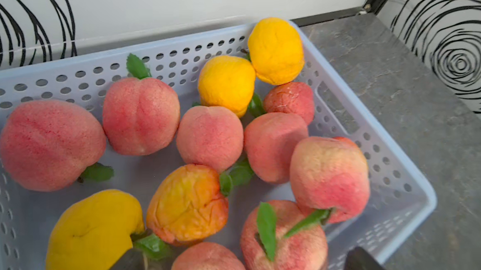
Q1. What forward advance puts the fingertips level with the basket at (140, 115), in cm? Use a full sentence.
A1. The basket at (140, 115) lies ahead of the gripper tips, along the gripper axis, by 15.3 centimeters.

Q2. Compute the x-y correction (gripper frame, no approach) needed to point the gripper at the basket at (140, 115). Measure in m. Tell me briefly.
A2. Shift 0.091 meters to the left and 0.034 meters down.

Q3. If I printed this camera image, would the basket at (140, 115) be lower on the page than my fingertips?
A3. No.

